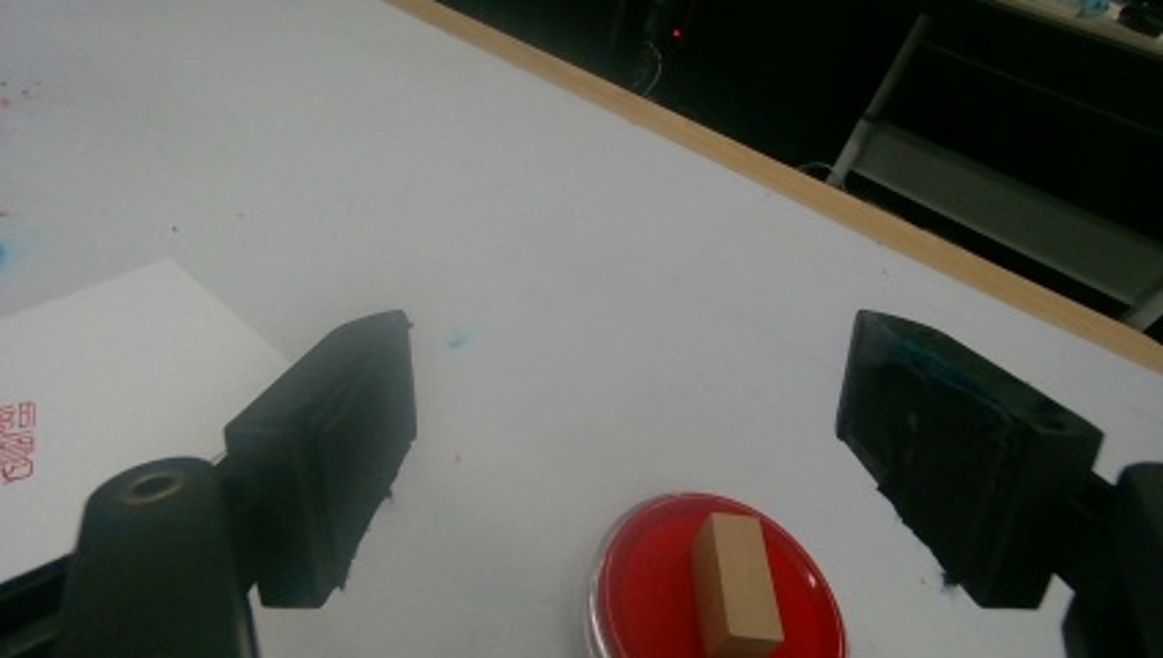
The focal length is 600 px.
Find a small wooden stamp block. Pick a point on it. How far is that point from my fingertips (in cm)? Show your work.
Where the fingertips would meet: at (627, 363), depth ≈ 11.2 cm
Small wooden stamp block: at (739, 577), depth ≈ 16.1 cm
Ahead = object depth − fingertip depth = 16.1 − 11.2 = 4.9 cm
Right of the fingertips ≈ 3.4 cm
Down from the fingertips ≈ 6.1 cm
Distance = √(ahead² + right² + down²) = √(4.9² + 3.4² + 6.1²) = 8.5 cm
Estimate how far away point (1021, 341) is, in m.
0.35
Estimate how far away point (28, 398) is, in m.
0.20
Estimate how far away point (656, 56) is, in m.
1.84
